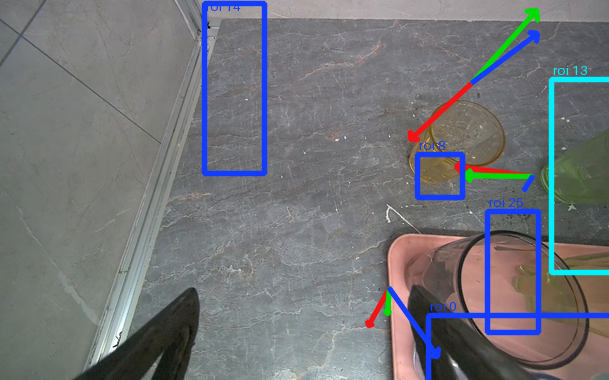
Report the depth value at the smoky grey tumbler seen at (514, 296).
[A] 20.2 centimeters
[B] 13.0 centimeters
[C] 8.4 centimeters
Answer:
[A] 20.2 centimeters
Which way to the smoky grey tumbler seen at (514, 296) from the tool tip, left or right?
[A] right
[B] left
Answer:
[A] right
